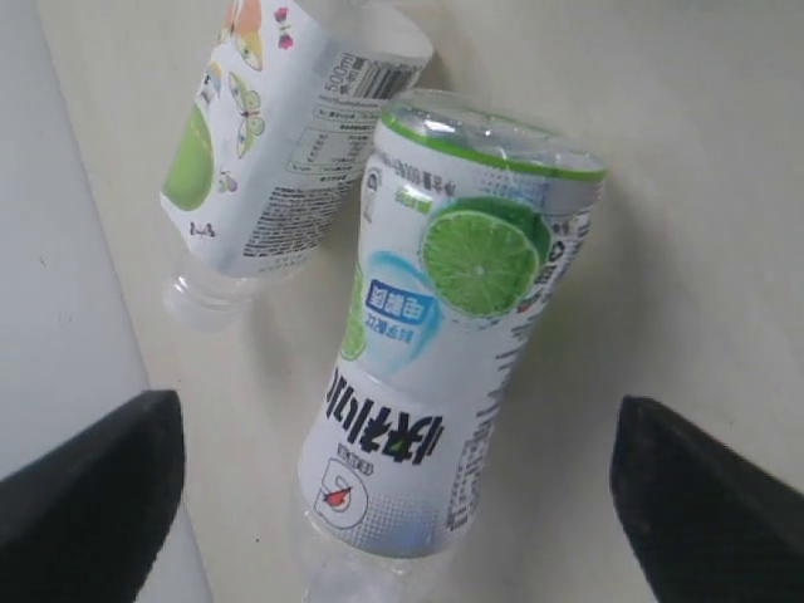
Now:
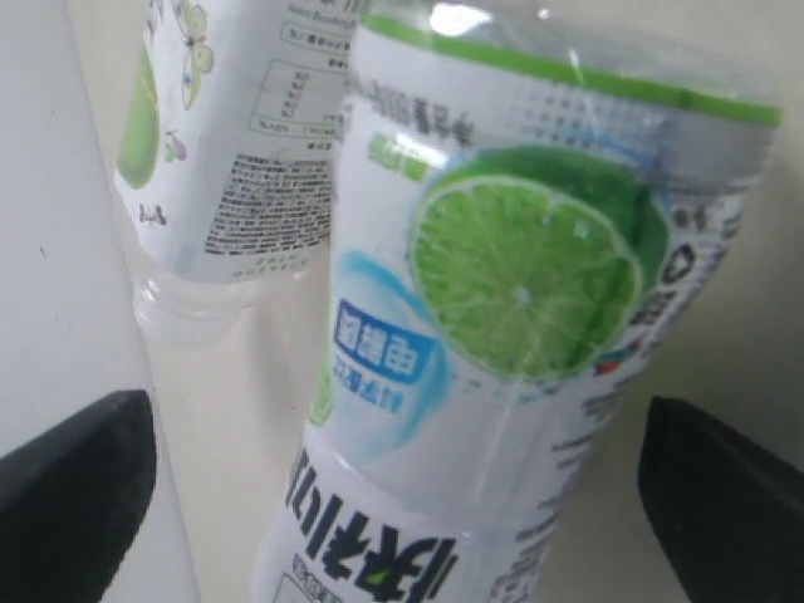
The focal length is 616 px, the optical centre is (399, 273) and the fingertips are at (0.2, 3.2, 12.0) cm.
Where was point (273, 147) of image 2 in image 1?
[299, 181]
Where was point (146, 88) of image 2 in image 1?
[200, 139]
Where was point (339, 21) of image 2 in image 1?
[349, 103]
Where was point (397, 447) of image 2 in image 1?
[409, 363]
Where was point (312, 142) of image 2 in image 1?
[323, 176]
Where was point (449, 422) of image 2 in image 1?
[440, 345]
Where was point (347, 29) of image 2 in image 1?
[353, 107]
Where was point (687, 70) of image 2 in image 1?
[555, 157]
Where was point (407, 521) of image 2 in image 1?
[414, 408]
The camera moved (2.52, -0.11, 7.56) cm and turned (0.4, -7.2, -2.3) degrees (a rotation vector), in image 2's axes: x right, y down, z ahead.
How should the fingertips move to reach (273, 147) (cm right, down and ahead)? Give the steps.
In image 1: (299, 181)
Lens distortion: small
Without the rotation = (299, 181) rotated by (-0.4, 7.2, 2.3) degrees = (381, 184)
Shift in x = 381 − 273 = 108 px
Pixels from centre = 381 − 399 = -18 px
Depth = (focal length × move right − pixels from centre × move ahead) ÷ shift = (616 × 2.52 − (-18) × 7.56) ÷ 108 = (1552.32 − (-136.08)) ÷ 108 = 1688.4 ÷ 108 = 15.6 cm
Right of the camera = (x − centre x) × depth ÷ focal length = (273 − 399) × 15.6 ÷ 616 = -3.2 cm
Down from the camera = (y − centre y) × depth ÷ focal length = (147 − 273) × 15.6 ÷ 616 = -3.2 cm
From the fingertips = (right, down, depth) − fingertips = (-3.2, -3.2, 15.6) − (0.2, 3.2, 12.0) = (-3.4, -6.4, 3.6) cm
Between the fingers? no
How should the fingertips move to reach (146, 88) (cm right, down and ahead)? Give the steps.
In image 1: (200, 139)
Lens distortion: small
Without the rotation = (200, 139) rotated by (-0.4, 7.2, 2.3) degrees = (288, 141)
Shift in x = 288 − 146 = 142 px
Pixels from centre = 288 − 399 = -111 px
Depth = (focal length × move right − pixels from centre × move ahead) ÷ shift = (616 × 2.52 − (-111) × 7.56) ÷ 142 = (1552.32 − (-839.16)) ÷ 142 = 2391.48 ÷ 142 = 16.8 cm
Right of the camera = (x − centre x) × depth ÷ focal length = (146 − 399) × 16.8 ÷ 616 = -6.9 cm
Down from the camera = (y − centre y) × depth ÷ focal length = (88 − 273) × 16.8 ÷ 616 = -5.0 cm
From the fingertips = (right, down, depth) − fingertips = (-6.9, -5.0, 16.8) − (0.2, 3.2, 12.0) = (-7.1, -8.2, 4.8) cm
Between the fingers? no
